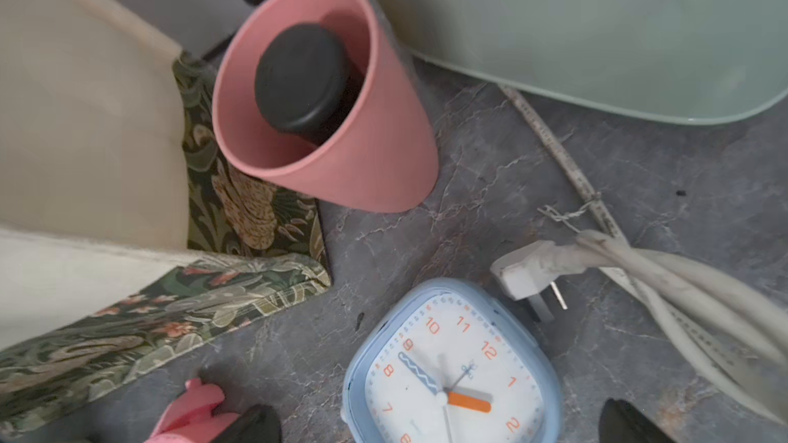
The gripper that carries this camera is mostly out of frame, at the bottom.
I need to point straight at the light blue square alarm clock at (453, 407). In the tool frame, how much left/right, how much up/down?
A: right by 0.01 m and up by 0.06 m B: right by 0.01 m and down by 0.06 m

B

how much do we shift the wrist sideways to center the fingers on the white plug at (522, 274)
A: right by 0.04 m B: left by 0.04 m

A

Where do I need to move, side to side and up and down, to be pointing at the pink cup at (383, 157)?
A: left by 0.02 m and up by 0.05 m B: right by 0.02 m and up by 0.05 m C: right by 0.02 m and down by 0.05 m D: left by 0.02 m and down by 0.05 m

A

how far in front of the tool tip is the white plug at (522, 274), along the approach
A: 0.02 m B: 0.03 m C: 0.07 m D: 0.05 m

C

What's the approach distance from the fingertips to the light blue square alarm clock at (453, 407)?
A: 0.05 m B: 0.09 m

A

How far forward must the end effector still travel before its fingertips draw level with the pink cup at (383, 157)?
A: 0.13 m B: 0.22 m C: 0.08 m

C

